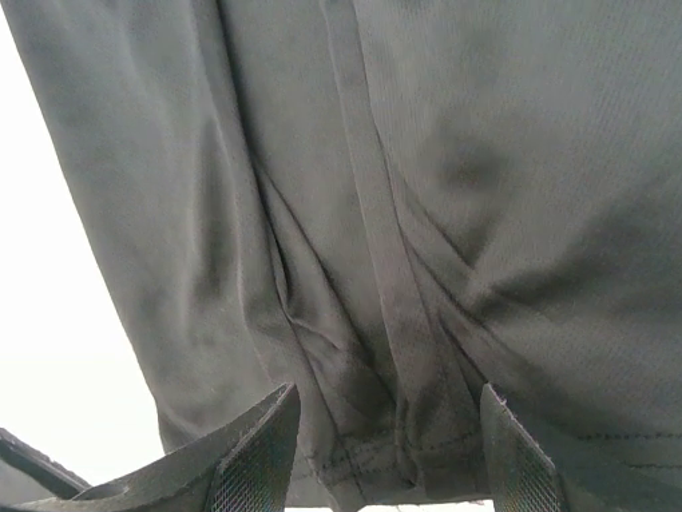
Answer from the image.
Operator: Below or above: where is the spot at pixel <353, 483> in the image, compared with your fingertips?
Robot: below
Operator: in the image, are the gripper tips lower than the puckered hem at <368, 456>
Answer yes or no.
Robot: no
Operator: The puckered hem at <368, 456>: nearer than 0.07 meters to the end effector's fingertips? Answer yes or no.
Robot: yes
